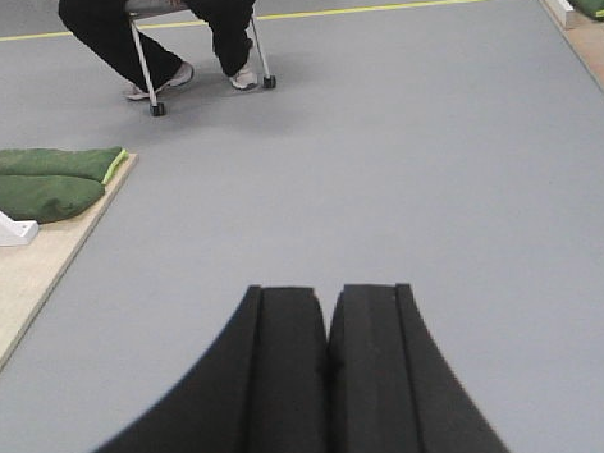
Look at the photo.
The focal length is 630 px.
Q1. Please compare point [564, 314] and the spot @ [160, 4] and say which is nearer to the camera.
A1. point [564, 314]

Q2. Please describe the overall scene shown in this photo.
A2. The photo shows a broad, mostly empty grey surface, with a dark gripper at the bottom edge. Light wooden edges and green fabric-like items appear at the sides. Near the top, the legs of a person in dark trousers and pale shoes can be seen beside the metal legs of a seat, with a yellow line behind.

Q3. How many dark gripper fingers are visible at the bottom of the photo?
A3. Two dark gripper fingers.

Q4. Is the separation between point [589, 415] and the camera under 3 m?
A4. yes

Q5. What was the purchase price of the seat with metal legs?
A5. The photo does not show its price.

